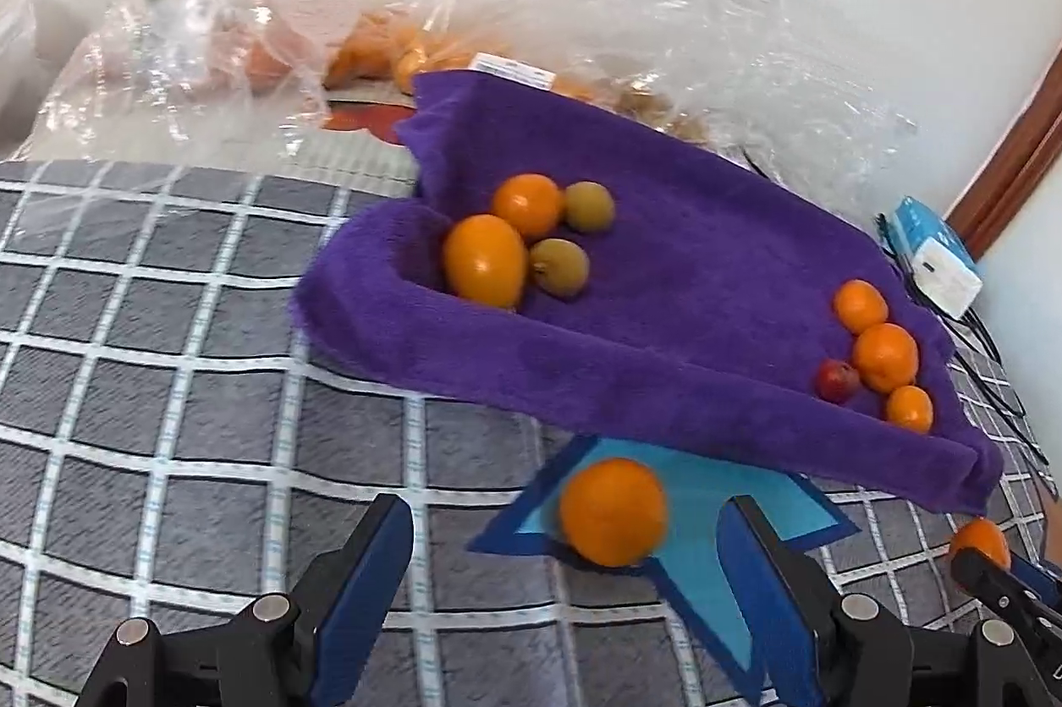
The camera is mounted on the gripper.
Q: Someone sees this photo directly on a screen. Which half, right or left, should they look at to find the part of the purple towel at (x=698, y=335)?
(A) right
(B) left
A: A
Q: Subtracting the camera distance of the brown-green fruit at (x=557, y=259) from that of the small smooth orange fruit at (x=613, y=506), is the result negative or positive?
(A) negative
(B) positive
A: A
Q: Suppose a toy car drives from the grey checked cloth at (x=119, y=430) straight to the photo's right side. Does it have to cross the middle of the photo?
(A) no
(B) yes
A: B
